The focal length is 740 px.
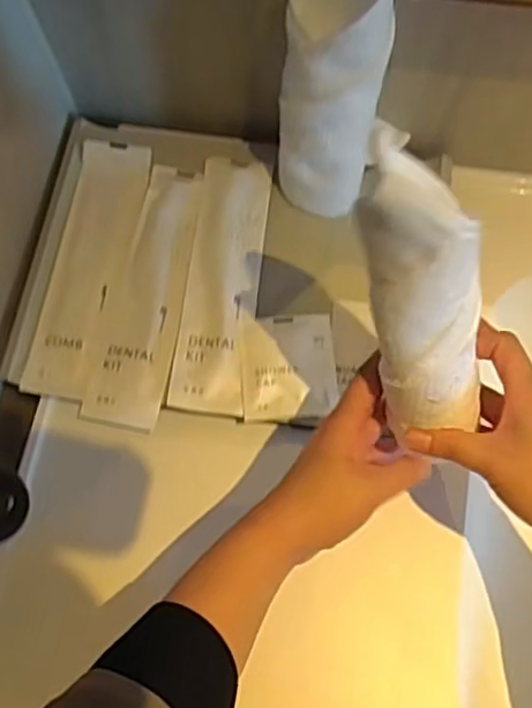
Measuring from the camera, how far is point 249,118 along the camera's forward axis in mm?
633

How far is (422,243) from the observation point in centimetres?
32.0

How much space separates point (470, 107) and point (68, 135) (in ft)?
1.104

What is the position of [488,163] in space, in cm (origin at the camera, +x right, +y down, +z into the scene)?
(18.6, -15.9, 61.2)

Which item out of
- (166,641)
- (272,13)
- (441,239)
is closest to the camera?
(441,239)

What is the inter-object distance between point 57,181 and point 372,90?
0.914 feet

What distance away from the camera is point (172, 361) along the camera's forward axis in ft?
1.861

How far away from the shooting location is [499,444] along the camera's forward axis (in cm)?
41.1

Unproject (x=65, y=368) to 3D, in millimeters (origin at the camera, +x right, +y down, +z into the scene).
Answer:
(-154, 11, 571)

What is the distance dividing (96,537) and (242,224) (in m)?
0.272

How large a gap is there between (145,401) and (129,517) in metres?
0.088

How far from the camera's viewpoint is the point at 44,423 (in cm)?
58.0

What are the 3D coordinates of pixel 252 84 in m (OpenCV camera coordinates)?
(-0.011, -0.216, 0.595)

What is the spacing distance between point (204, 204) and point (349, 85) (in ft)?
0.561

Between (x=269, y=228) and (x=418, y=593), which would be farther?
(x=269, y=228)

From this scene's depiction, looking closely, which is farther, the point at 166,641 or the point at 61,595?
the point at 61,595

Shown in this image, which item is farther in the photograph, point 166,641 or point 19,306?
point 19,306

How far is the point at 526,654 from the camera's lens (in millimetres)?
682

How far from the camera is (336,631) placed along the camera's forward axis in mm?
523

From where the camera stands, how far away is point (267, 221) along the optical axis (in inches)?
23.88

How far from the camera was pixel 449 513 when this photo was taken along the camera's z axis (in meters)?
0.547

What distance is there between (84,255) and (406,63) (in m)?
0.291

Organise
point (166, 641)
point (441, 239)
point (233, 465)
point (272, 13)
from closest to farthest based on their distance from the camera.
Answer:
point (441, 239)
point (166, 641)
point (272, 13)
point (233, 465)
